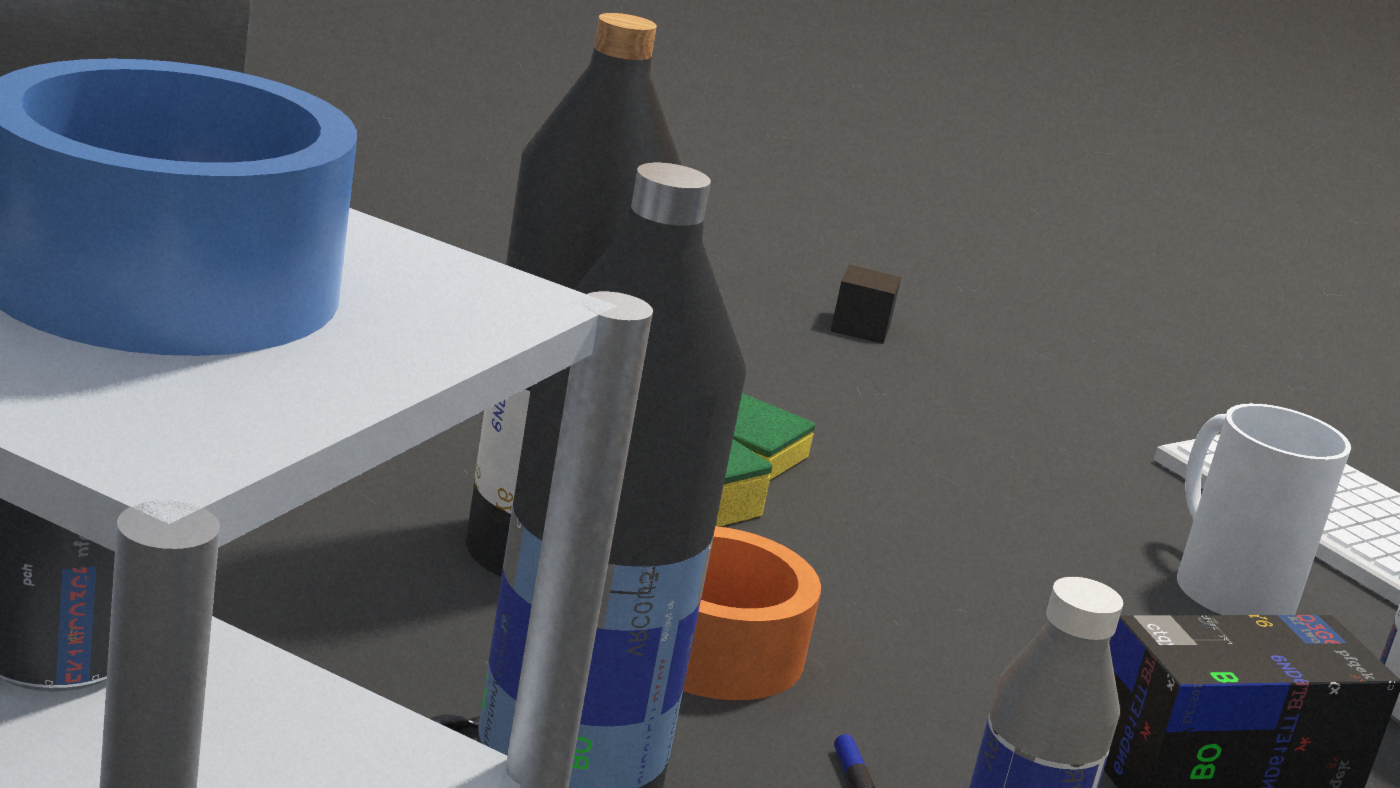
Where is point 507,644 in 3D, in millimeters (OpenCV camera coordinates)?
(-83, 108, 874)

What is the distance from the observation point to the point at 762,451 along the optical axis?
50.40 inches

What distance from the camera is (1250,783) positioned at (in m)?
1.028

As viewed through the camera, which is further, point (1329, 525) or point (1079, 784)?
point (1329, 525)

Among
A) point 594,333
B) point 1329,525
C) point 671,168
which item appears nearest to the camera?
point 594,333

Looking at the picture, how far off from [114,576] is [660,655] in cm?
45.4

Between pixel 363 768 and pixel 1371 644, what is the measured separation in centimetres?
78.7

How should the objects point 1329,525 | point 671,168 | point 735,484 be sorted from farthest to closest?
1. point 1329,525
2. point 735,484
3. point 671,168

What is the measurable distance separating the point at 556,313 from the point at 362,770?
0.552 feet

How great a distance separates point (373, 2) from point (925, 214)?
725mm

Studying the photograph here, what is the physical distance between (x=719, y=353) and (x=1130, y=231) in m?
1.197

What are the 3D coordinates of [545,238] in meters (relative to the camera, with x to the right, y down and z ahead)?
(-0.080, -0.081, 1.047)

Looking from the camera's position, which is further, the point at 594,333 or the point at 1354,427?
the point at 1354,427

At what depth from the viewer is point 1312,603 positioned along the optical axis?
4.172ft

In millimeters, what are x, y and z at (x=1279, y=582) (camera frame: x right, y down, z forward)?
(350, 114, 1223)

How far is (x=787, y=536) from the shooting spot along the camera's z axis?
1.230 metres

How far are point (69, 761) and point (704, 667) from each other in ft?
1.531

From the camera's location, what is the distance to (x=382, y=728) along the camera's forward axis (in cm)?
66.3

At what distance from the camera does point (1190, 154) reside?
225.0 cm

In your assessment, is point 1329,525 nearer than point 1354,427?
Yes

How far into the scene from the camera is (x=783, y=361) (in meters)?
1.486

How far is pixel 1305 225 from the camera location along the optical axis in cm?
206.7

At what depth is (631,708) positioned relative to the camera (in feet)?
2.853
